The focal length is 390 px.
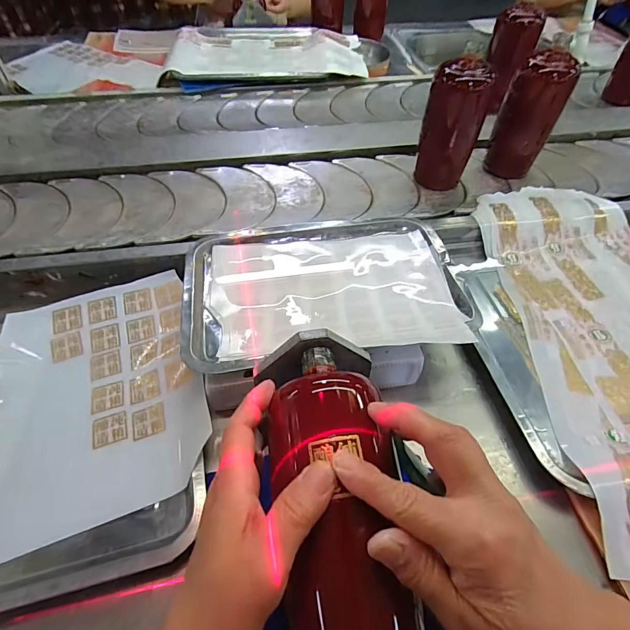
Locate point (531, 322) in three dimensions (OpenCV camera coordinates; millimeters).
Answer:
(260, 9, 464)

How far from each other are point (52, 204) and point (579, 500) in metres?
0.738

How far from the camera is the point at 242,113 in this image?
774mm

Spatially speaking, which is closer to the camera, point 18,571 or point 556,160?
point 18,571

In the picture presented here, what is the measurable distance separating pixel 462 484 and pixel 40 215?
0.642m

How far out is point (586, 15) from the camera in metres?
0.977

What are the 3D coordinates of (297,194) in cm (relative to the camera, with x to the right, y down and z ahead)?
(-2.8, -19.0, 60.7)

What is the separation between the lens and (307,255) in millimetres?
474

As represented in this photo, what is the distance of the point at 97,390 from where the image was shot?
40.7cm

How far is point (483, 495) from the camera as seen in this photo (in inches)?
7.71

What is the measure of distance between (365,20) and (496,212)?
77.4cm

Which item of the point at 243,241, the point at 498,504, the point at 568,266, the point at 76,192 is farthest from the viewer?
the point at 76,192

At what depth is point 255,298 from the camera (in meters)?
0.427

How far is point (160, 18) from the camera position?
5.763ft

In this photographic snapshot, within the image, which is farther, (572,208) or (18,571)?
(572,208)

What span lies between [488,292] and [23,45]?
130.7cm

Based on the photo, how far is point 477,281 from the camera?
0.514m

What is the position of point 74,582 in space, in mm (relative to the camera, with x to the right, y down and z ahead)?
(-177, 196, 284)

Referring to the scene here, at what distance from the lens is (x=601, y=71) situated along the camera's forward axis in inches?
36.64

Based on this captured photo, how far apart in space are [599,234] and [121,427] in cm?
67.2

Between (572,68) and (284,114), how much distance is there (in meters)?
0.489

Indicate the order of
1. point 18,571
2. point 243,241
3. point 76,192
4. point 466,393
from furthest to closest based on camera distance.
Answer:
point 76,192 > point 243,241 > point 466,393 > point 18,571

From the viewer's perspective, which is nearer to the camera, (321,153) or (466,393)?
(466,393)
